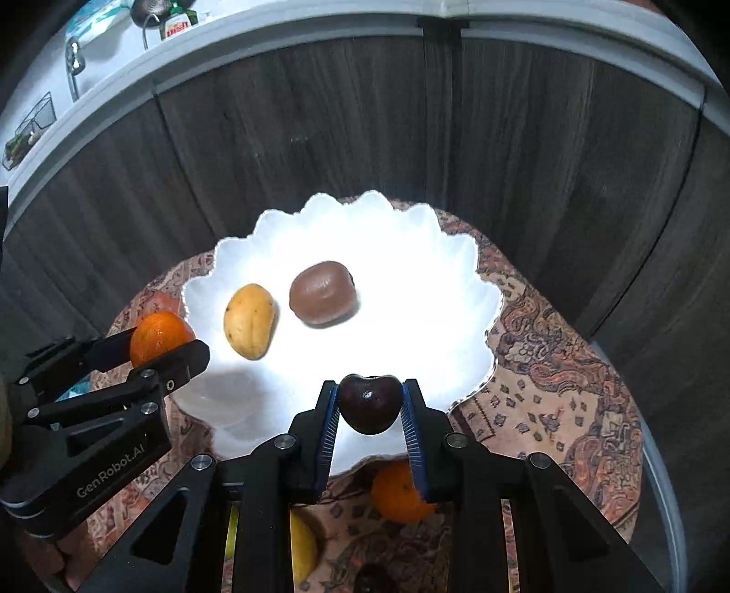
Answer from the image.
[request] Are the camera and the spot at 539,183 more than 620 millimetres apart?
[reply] No
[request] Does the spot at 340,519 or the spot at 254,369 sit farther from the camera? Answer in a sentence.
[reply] Of the spot at 340,519 and the spot at 254,369, the camera is farther from the spot at 254,369.
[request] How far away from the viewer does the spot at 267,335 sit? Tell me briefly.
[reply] The camera depth at the spot at 267,335 is 257 millimetres.
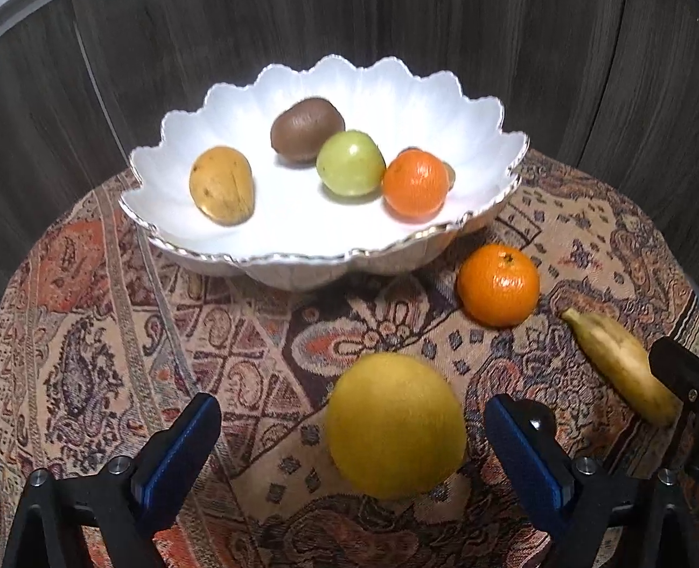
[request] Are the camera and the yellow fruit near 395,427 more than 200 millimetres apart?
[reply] No
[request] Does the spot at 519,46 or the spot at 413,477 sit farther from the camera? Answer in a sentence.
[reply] Of the spot at 519,46 and the spot at 413,477, the camera is farther from the spot at 519,46.
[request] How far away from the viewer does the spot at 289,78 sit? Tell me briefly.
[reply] The camera depth at the spot at 289,78 is 292 millimetres.
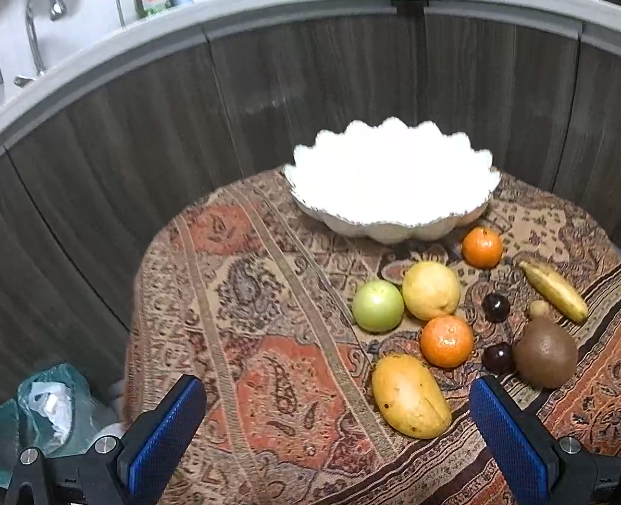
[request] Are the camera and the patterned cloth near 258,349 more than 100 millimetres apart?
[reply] Yes
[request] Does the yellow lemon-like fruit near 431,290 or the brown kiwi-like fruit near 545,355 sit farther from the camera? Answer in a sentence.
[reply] Of the yellow lemon-like fruit near 431,290 and the brown kiwi-like fruit near 545,355, the camera is farther from the yellow lemon-like fruit.
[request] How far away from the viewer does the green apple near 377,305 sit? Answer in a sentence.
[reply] The camera depth at the green apple near 377,305 is 273 millimetres.
